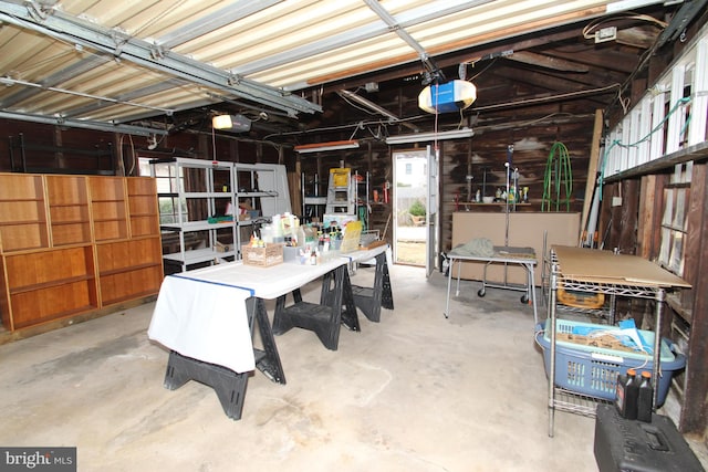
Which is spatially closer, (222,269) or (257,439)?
(257,439)

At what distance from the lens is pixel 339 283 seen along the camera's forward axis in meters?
3.22

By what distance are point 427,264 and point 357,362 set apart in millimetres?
3112

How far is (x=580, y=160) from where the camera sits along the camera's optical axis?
523cm

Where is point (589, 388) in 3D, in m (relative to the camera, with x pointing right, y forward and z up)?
(1.45, 2.13, -0.94)

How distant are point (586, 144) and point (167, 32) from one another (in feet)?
18.2

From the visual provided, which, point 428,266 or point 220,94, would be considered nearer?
point 220,94

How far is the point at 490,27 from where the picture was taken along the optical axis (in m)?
2.19

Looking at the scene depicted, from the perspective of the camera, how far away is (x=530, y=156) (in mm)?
5527

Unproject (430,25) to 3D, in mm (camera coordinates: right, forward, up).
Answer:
(477, 2141, 1304)

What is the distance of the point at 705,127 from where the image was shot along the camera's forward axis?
6.07ft

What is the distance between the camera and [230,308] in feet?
7.09

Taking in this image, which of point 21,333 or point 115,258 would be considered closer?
point 21,333

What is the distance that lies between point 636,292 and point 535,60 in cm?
276

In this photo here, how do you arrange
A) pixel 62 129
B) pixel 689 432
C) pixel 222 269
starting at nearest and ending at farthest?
pixel 689 432 → pixel 222 269 → pixel 62 129

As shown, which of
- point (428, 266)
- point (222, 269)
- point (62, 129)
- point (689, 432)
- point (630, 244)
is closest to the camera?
point (689, 432)

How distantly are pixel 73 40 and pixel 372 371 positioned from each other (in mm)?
3007

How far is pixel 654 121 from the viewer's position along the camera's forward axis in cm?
266

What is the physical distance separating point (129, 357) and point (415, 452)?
2666mm

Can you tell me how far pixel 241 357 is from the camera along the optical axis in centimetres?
211

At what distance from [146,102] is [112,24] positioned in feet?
5.97

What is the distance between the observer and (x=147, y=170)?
5258mm

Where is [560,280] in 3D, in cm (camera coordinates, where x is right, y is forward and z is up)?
(131, 218, -28)
